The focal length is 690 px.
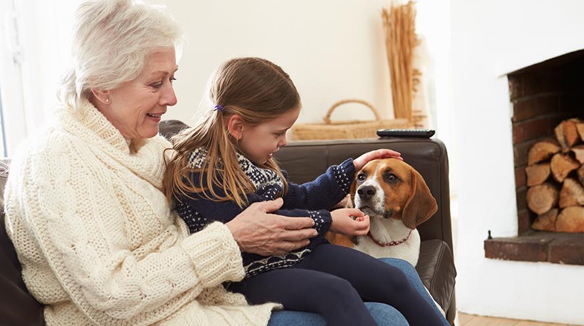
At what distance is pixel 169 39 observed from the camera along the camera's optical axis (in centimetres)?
146

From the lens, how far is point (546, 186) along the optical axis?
3.05m

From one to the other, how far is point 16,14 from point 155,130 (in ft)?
4.51

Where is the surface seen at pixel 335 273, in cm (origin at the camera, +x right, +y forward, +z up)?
(9, 151, -24)

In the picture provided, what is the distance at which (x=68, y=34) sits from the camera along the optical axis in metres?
1.41

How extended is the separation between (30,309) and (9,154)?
4.65 ft

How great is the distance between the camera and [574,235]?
294 centimetres

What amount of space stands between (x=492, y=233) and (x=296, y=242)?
178cm

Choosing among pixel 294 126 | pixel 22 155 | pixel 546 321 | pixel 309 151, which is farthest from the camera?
pixel 294 126

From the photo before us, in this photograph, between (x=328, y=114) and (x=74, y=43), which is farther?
(x=328, y=114)

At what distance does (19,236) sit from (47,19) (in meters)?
1.55

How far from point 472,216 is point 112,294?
7.03 ft

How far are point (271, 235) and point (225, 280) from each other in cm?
13

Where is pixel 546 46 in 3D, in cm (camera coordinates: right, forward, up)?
(104, 281, 48)

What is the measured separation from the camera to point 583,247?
2.76 meters

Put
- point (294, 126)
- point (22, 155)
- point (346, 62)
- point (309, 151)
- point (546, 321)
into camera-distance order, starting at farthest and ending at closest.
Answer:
point (346, 62) → point (294, 126) → point (546, 321) → point (309, 151) → point (22, 155)

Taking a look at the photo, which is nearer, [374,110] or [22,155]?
[22,155]

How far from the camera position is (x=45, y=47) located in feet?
8.63

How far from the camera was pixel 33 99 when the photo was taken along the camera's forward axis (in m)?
2.61

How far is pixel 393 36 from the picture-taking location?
481 centimetres

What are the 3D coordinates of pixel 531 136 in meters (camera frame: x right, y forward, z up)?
(1.08, 3.11, 0.12)

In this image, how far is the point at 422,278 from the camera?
1876 mm
